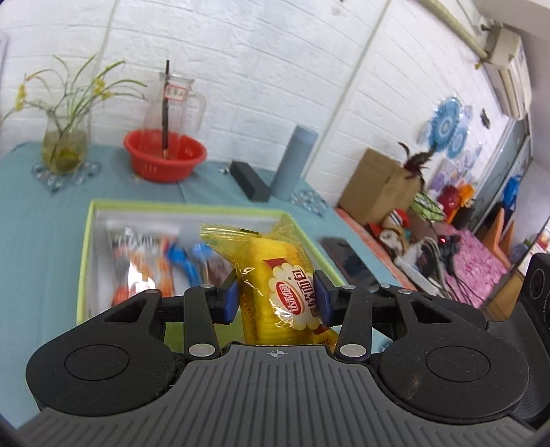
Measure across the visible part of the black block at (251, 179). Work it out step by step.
Real span: about 5.8 cm
Endpoints: (240, 189), (258, 174)
Span in pixels = sqrt((258 - 240)^2 + (189 - 174)^2) = 23 px
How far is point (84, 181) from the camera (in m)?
0.379
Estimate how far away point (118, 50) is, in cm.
38.5
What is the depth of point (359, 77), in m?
0.693
